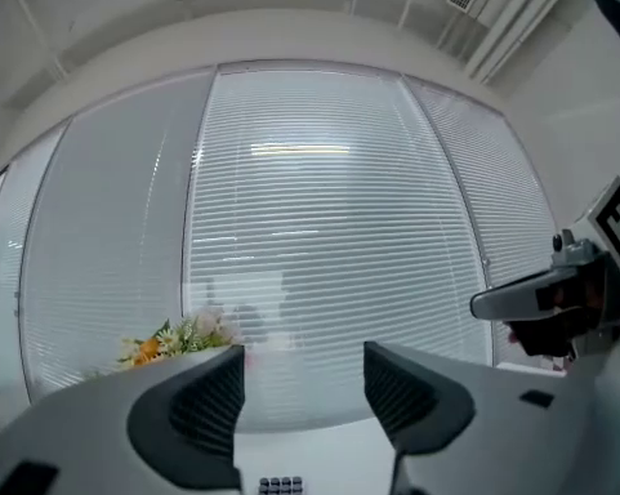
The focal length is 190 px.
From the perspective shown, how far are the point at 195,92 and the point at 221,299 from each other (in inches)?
35.73

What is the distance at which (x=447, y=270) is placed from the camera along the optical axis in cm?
59.0

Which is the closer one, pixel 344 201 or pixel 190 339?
pixel 190 339

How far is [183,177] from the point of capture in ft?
1.86

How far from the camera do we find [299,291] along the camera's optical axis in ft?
1.74

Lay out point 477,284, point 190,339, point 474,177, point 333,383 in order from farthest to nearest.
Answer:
1. point 474,177
2. point 477,284
3. point 333,383
4. point 190,339

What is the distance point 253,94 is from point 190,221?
0.60 metres

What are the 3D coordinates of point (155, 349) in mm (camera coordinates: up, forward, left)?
(-155, 228, 236)

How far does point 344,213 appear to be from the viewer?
1.970 feet

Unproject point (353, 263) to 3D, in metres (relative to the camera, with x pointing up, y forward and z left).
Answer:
(-0.047, 0.566, -0.130)

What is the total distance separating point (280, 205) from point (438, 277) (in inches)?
22.37

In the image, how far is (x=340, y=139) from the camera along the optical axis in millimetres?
671

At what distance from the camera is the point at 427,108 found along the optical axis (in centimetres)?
79.7

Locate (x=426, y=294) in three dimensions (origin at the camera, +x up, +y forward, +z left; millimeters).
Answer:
(-149, 563, -373)

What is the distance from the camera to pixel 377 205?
619 millimetres

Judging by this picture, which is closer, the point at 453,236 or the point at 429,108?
the point at 453,236

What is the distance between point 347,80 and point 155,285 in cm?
116.4

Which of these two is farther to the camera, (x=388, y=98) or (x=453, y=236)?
(x=388, y=98)

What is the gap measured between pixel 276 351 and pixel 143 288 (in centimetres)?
43.7

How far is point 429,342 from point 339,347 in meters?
0.30

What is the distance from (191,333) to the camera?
264 millimetres

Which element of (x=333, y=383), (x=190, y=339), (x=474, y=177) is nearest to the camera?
(x=190, y=339)

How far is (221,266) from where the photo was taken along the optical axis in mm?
517
